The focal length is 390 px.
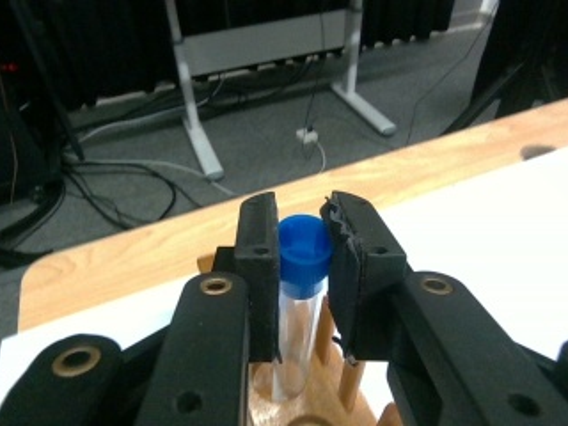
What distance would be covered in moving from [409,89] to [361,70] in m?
0.323

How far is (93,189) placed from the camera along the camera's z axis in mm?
1413

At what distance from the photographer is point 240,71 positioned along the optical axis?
211.0cm

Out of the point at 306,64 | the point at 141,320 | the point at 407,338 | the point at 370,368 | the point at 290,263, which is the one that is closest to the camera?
the point at 407,338

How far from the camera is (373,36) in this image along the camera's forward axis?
2250mm

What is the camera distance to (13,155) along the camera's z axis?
1130mm

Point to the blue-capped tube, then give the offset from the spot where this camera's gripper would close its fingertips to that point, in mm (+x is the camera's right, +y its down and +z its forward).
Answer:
[299, 293], offset (-1, 13, -16)

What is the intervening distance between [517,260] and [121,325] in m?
0.307

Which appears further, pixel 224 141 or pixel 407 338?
pixel 224 141

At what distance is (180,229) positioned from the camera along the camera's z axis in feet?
1.226

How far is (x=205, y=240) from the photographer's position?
1.186ft

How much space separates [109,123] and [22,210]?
60.5cm

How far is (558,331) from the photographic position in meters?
0.265

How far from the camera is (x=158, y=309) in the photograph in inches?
11.12

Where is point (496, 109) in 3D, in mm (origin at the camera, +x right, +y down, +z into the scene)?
(842, -414, 1567)

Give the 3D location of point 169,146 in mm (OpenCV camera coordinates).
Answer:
(-483, -280, 1603)

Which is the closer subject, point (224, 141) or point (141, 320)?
point (141, 320)

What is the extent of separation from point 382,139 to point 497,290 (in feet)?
4.506
